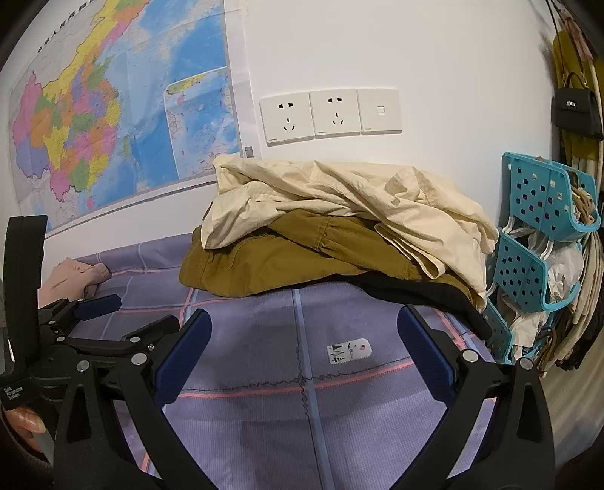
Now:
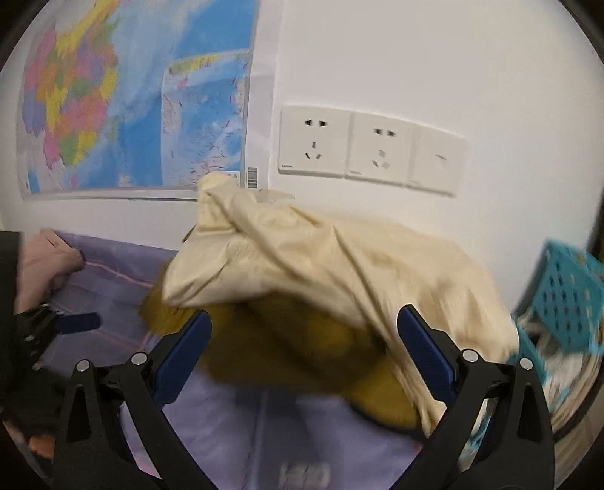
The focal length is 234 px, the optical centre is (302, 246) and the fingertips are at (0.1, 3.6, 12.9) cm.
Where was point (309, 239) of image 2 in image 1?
[301, 170]
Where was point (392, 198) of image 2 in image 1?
[353, 143]
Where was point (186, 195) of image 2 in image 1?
[200, 181]
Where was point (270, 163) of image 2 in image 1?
[259, 141]
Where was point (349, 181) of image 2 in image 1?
[319, 139]
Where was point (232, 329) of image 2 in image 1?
[262, 245]
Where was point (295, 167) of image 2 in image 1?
[278, 138]
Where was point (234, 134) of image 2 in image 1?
[229, 127]
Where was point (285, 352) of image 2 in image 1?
[304, 249]
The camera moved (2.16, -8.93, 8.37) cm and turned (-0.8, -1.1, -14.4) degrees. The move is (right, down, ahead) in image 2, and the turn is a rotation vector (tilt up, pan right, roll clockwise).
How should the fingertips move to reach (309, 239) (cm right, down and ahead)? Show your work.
Same point in image 1: (301, 170)
Lens distortion: small
Corrected for the turn = (301, 170) rotated by (0.8, 1.1, 14.4) degrees = (325, 169)
Parallax in y = 169 - 239 = -70 px
Pixels from centre = 169 - 246 = -77 px
Depth = (focal length · move down - pixels from centre · move ahead) / parallax = (234 · (-8.93) - (-77) · 8.37) / (-70) = (-2089.62 - (-644.49)) / (-70) = -1445.13 / (-70) = 20.6 cm
Right of the camera = (x - centre x) · depth / focal length = (309 - 302) · 20.6 / 234 = 0.6 cm
Down from the camera = (y - centre y) · depth / focal length = (239 - 246) · 20.6 / 234 = -0.6 cm
Offset = (right, down, depth) - fingertips = (0.6, -0.6, 20.6) - (0.1, 3.6, 12.9) = (0.5, -4.2, 7.7) cm
If I closed now, would that point be between the fingertips? no
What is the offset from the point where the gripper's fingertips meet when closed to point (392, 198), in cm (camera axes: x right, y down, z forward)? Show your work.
Same point in image 1: (353, 143)
Lens distortion: too large to triangulate
Depth by eye ≈ 26.9 cm
Right of the camera ≈ 11.0 cm
Down from the camera ≈ -5.9 cm
Offset = (right, down, depth) - fingertips = (11.0, -5.9, 26.9) - (0.1, 3.6, 12.9) = (10.9, -9.5, 14.0) cm
If I closed now, would that point be between the fingertips? no
